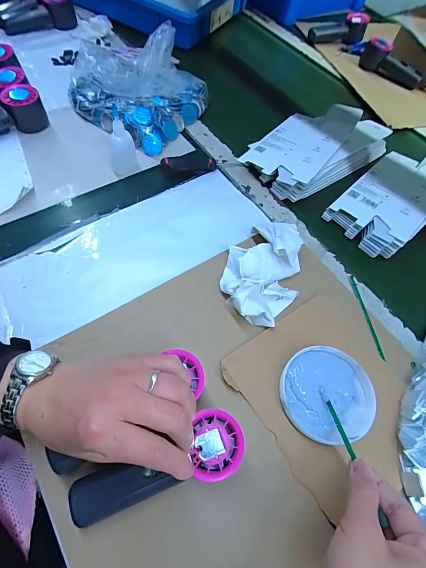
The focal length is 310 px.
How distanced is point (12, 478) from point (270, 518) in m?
0.276

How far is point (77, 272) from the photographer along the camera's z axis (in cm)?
41.2

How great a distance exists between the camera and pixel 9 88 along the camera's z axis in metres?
0.512

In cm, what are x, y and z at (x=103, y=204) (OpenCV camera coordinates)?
(-16.7, -12.1, 47.1)

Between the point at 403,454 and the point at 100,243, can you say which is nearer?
the point at 403,454

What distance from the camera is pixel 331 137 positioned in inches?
22.03

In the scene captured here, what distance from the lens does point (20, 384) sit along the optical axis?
9.88 inches

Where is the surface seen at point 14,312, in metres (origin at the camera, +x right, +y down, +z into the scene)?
(-0.238, 0.035, 0.371)

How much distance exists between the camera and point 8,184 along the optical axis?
46.9 cm

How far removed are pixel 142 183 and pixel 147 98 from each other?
0.181 metres

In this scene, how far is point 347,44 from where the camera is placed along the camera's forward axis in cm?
84.1

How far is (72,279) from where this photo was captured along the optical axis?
0.406 metres

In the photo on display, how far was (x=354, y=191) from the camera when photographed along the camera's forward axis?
0.507m

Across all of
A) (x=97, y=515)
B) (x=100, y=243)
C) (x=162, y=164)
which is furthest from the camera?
(x=162, y=164)

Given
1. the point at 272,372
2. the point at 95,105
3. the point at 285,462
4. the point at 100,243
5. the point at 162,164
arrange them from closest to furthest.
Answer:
the point at 285,462
the point at 272,372
the point at 100,243
the point at 162,164
the point at 95,105

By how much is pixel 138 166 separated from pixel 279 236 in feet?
0.899

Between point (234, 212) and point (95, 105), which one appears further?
point (95, 105)

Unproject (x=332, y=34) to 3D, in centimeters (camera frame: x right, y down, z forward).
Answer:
(31.8, -66.2, 82.2)

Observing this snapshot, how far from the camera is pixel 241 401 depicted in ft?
1.124

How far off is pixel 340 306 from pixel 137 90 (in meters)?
0.492

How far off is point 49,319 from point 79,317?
35 mm

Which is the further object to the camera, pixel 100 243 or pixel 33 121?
pixel 33 121

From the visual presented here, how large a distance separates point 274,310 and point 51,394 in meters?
0.265
